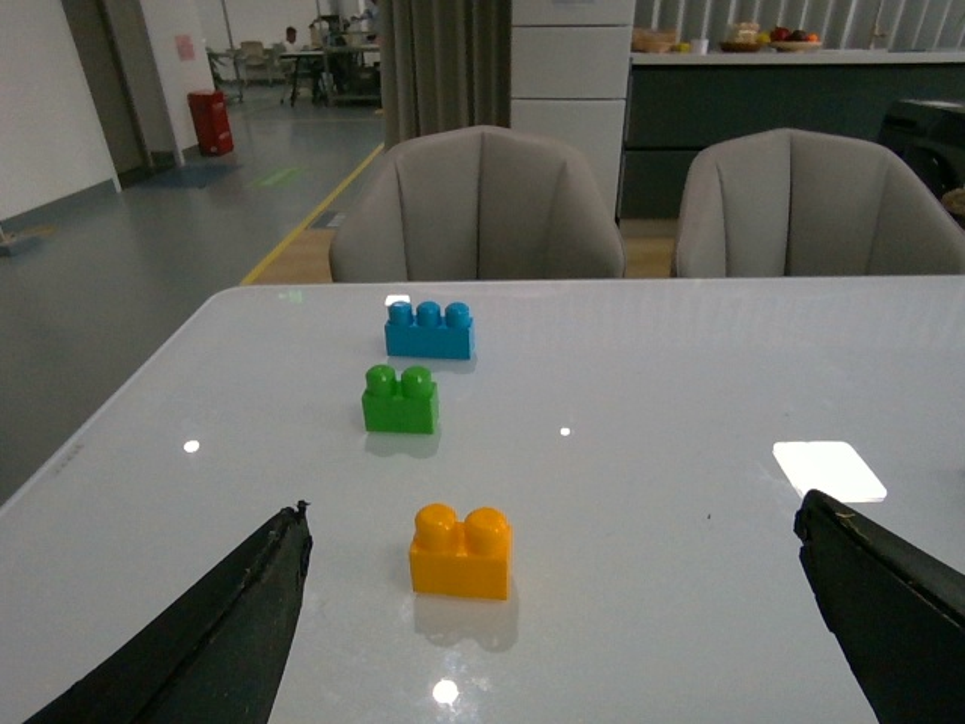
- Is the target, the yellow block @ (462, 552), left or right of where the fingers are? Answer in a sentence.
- The yellow block @ (462, 552) is positioned to the gripper's left.
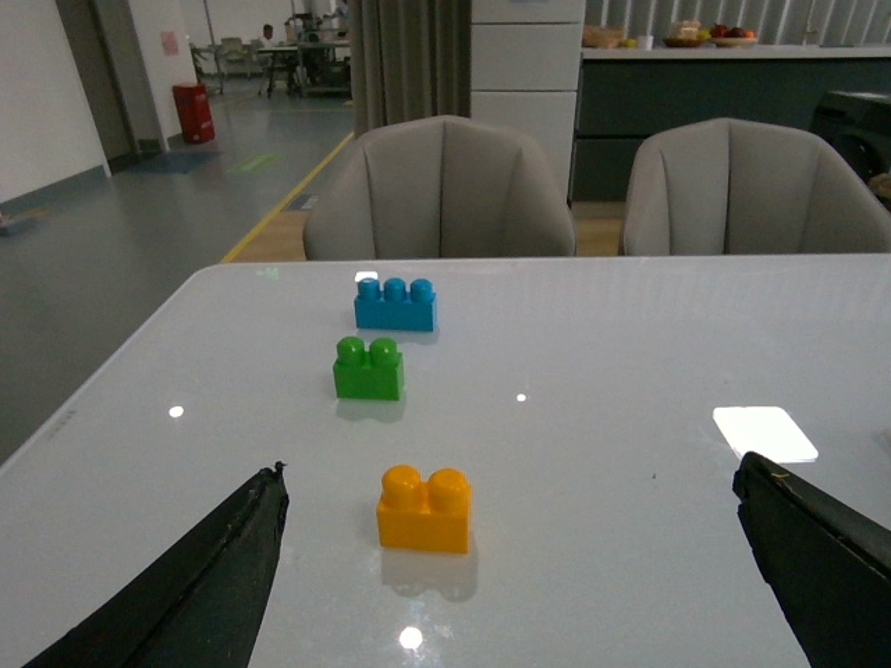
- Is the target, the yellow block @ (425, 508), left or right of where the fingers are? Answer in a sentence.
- The yellow block @ (425, 508) is positioned to the gripper's left.
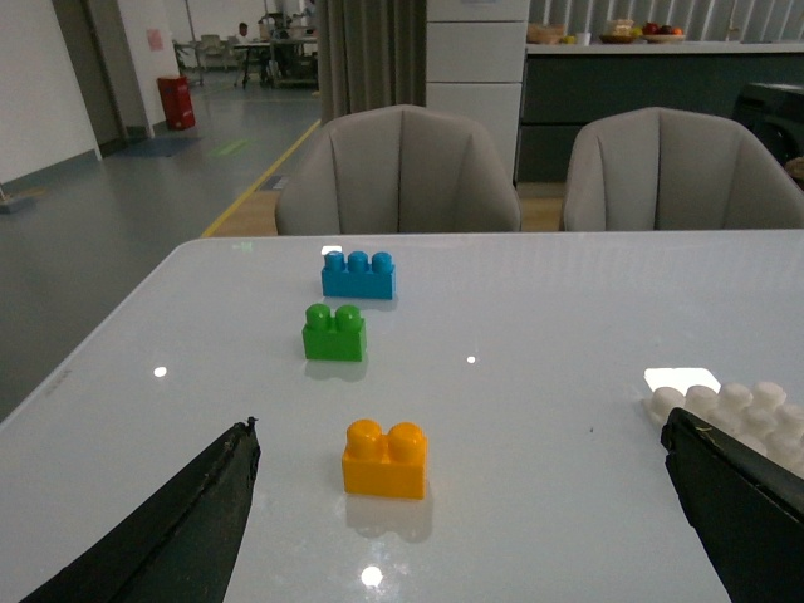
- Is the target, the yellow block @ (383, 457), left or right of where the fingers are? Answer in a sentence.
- The yellow block @ (383, 457) is positioned to the gripper's left.
